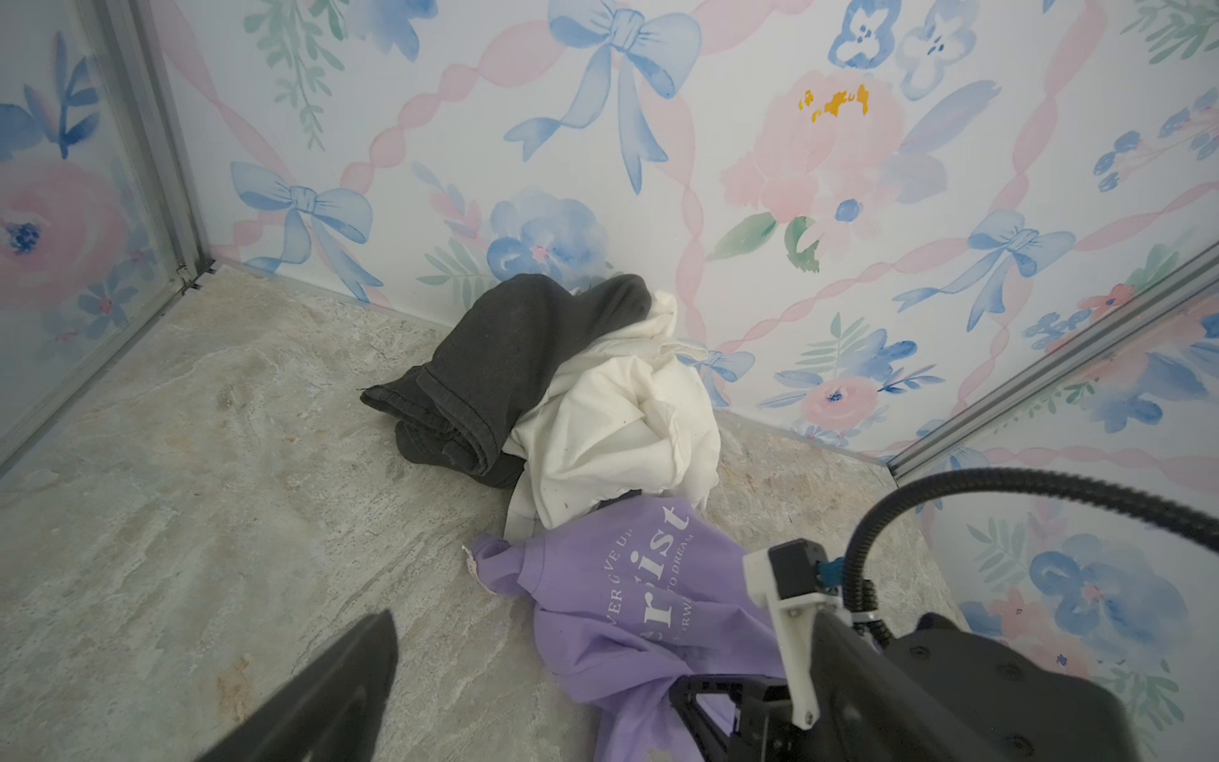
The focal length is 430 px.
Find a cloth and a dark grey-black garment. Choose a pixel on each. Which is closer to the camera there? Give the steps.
Cloth: at (645, 612), depth ≈ 39.0 cm
Dark grey-black garment: at (459, 401), depth ≈ 33.7 cm
Compare the depths: 33.7 < 39.0
Closer: dark grey-black garment
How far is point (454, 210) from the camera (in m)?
0.502
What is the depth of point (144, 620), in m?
0.305
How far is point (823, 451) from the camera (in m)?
0.776
